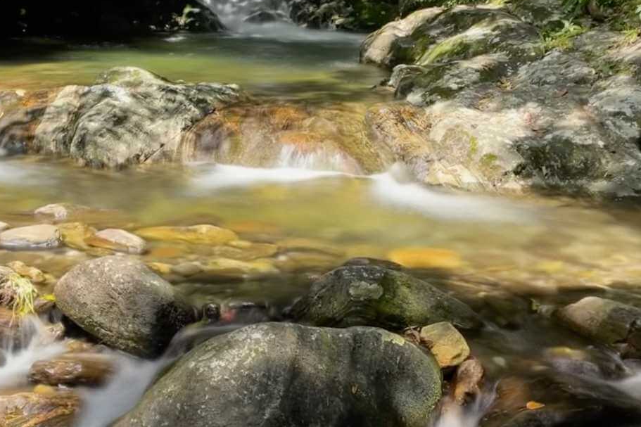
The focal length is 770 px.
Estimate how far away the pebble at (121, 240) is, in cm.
496.9
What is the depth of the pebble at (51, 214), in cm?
551.6
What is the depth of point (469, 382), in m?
3.561
